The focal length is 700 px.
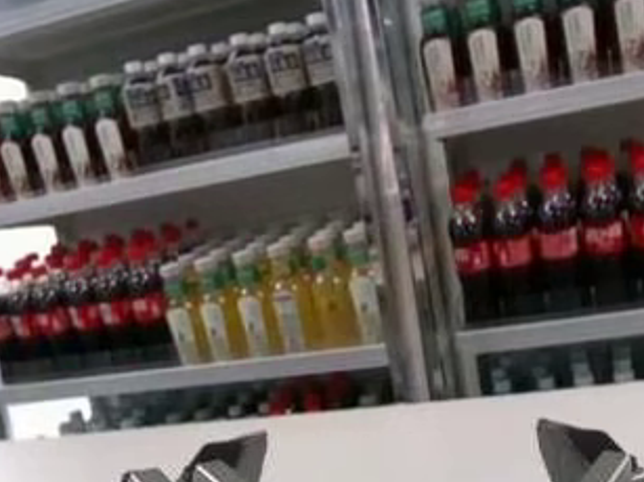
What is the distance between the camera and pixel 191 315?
4.279 feet

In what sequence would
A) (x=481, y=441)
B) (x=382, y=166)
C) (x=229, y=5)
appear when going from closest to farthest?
(x=481, y=441), (x=382, y=166), (x=229, y=5)

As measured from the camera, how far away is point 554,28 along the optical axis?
108.7 cm

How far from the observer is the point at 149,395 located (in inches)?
62.90

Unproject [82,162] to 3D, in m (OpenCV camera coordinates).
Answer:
(-0.447, -0.145, 1.370)

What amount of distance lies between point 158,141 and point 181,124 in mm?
58

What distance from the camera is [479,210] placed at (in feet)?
3.680

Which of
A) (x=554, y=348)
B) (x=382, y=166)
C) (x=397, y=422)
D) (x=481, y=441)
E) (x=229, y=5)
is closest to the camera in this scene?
(x=481, y=441)

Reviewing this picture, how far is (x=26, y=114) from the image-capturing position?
1.417 m

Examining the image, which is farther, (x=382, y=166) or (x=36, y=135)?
(x=36, y=135)

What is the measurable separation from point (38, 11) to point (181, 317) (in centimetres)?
62.4

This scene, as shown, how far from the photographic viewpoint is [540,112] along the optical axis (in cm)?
105.8

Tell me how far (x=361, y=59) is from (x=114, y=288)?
0.658m

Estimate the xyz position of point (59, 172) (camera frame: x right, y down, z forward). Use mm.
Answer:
(-499, -127, 1395)

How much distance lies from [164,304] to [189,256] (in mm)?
109

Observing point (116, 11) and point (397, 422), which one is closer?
point (397, 422)

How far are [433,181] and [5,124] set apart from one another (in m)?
0.855

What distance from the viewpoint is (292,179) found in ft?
5.044

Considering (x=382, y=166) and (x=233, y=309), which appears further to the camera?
(x=233, y=309)

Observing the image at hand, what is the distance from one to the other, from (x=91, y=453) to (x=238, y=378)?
51.9 centimetres

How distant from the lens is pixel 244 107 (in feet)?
4.127

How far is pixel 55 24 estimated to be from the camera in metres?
1.390

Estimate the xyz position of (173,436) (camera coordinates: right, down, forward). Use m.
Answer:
(-0.159, 0.211, 0.752)
